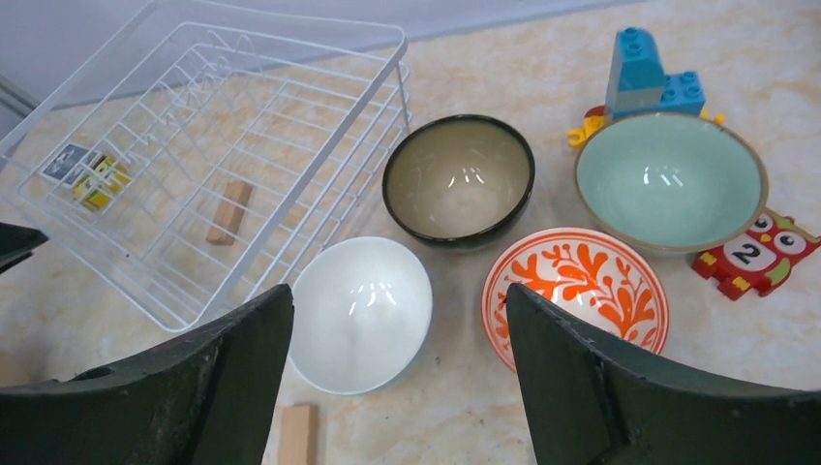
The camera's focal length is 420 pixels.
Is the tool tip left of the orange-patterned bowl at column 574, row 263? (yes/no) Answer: yes
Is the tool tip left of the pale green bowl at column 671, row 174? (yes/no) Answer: yes
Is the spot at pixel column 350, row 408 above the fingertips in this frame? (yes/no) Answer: no
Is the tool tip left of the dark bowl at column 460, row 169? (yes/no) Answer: yes
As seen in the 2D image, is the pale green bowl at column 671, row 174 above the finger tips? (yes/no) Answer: yes
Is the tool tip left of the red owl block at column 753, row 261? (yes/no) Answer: yes
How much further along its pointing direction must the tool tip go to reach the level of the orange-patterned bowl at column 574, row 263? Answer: 100 mm
